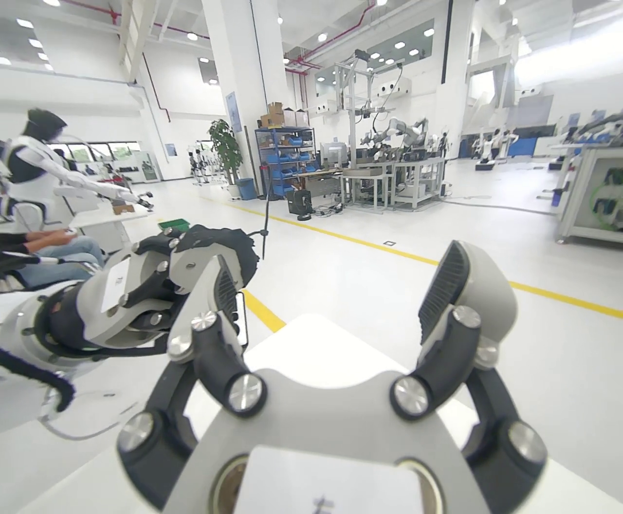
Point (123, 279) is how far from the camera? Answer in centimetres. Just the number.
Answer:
16.0
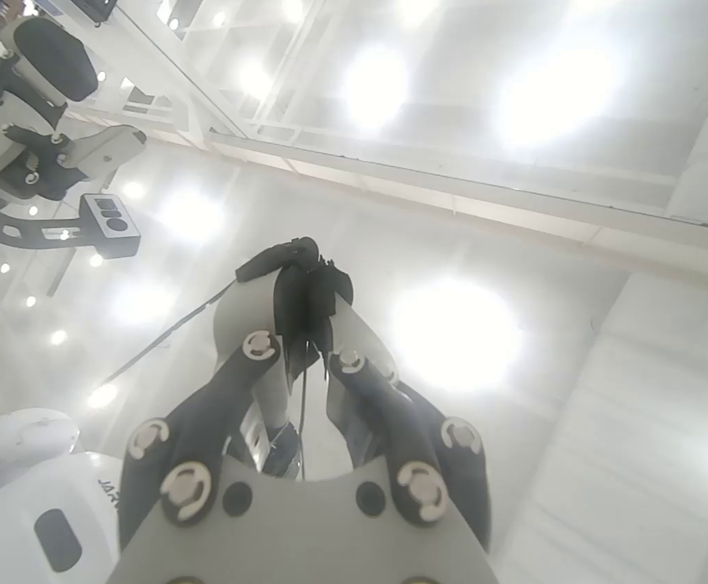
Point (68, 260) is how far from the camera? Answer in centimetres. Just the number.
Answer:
445.8
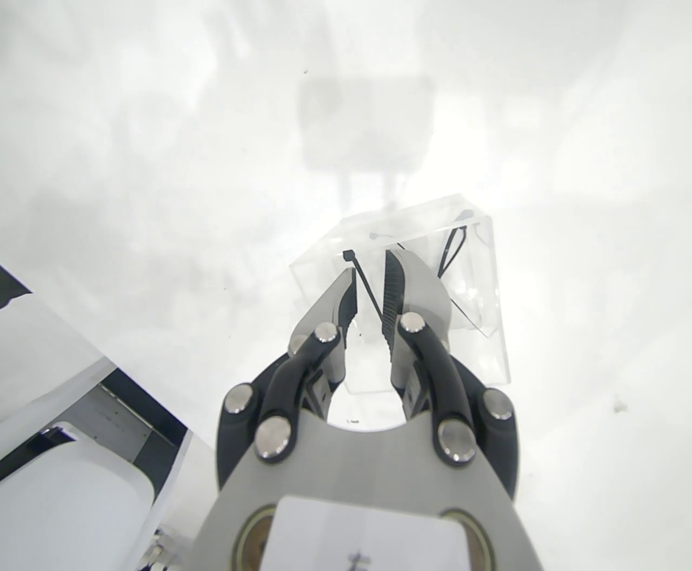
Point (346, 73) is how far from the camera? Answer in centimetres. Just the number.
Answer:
11.6
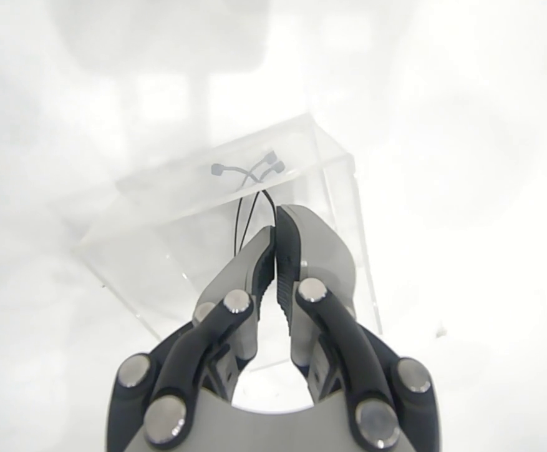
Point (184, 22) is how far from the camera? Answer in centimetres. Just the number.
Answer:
9.3
